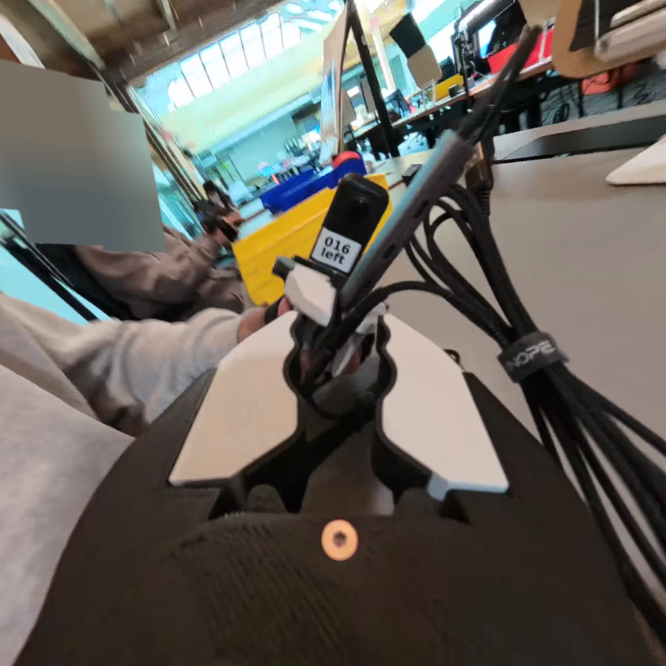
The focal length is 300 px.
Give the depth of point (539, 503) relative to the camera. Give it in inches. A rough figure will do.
2 in.
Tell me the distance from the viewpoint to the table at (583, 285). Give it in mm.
248 mm.
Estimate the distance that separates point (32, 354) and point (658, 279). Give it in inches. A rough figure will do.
20 in.
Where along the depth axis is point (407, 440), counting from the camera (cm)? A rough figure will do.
7 cm.
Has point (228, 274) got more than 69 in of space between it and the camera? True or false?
False.
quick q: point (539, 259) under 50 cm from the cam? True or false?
True.
